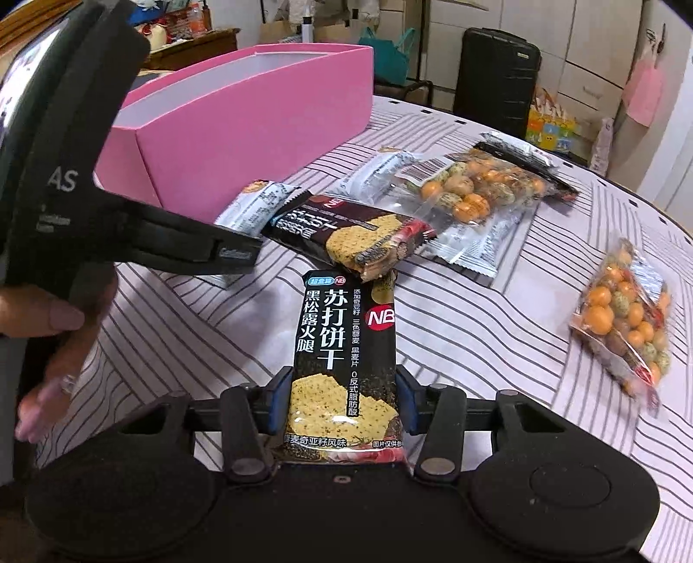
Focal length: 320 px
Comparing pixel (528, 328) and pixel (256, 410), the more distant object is pixel (528, 328).
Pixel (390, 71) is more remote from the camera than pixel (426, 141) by 87.9 cm.
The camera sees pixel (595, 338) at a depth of 15.6 cm.
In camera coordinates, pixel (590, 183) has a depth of 29.5 cm.
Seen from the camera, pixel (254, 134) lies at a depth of 22.8 cm.
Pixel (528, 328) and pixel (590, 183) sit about 28.0 cm from each other.
